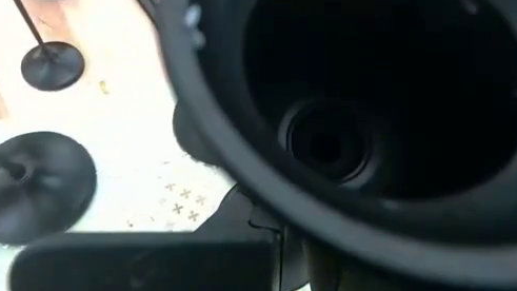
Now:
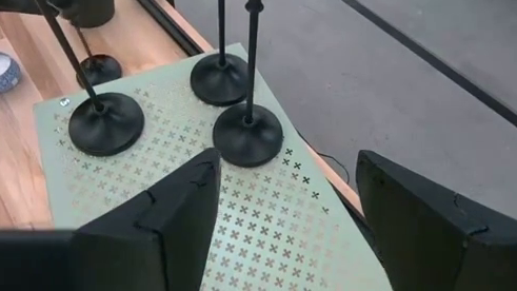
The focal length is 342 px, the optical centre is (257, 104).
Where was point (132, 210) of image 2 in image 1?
on the gripper
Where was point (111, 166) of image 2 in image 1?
hidden
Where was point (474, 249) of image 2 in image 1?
on the gripper
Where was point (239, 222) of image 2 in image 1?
out of view
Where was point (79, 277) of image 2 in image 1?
on the gripper
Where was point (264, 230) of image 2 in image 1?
out of view
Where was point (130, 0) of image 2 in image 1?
out of view
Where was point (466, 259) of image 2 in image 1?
on the gripper
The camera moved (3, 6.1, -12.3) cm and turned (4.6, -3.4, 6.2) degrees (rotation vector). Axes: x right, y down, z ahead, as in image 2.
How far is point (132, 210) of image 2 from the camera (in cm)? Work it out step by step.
Same point in image 1: it moves with the camera, so can't triangulate
Estimated depth ≈ 6.6 cm
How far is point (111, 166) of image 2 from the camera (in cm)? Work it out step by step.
Same point in image 1: hidden, so can't triangulate
Estimated depth ≈ 31.2 cm
